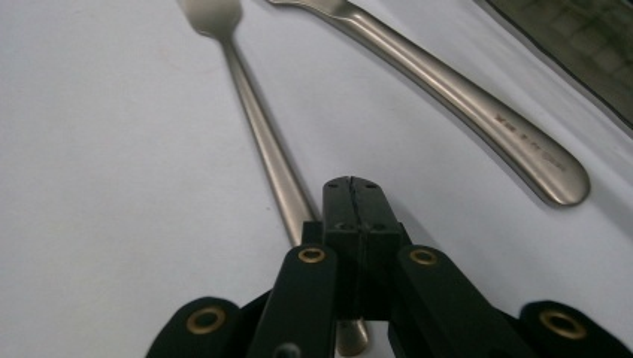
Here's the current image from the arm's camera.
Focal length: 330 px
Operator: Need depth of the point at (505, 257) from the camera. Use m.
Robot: Roughly 0.105 metres
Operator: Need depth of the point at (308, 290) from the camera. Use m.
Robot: Roughly 0.060 metres
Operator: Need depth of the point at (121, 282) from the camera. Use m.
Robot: Roughly 0.108 metres
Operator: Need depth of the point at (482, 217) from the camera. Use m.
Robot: Roughly 0.109 metres
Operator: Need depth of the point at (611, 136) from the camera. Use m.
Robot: Roughly 0.116 metres
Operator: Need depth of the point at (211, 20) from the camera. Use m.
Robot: Roughly 0.138 metres
